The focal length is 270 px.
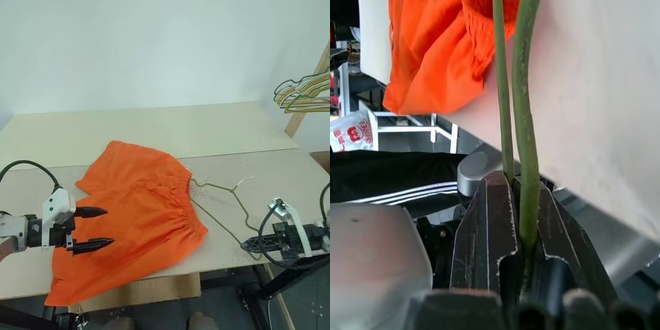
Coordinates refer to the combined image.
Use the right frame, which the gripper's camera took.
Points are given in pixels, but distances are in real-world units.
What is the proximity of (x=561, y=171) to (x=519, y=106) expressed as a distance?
10.4 cm

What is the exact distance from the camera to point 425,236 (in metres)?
0.308

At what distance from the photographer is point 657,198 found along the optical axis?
119 millimetres

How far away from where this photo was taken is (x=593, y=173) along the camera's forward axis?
5.75 inches

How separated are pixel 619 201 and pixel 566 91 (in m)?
0.067

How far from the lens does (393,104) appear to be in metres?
0.397

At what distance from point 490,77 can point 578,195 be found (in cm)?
11.7

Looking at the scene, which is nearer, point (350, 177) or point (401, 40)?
point (401, 40)

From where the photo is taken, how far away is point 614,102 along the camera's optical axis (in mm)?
132

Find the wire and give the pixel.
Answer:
(525, 138)

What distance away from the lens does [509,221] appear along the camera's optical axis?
6.4 centimetres

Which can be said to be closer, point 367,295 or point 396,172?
point 367,295

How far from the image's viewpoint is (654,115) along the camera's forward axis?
0.117 meters

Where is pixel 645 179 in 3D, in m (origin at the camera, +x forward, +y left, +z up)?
(0.123, -0.068, -0.006)

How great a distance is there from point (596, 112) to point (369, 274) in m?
0.223

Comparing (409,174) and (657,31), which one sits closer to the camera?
(657,31)

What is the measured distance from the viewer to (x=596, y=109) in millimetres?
141

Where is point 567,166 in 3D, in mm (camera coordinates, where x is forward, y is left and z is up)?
(160, -42, -1)
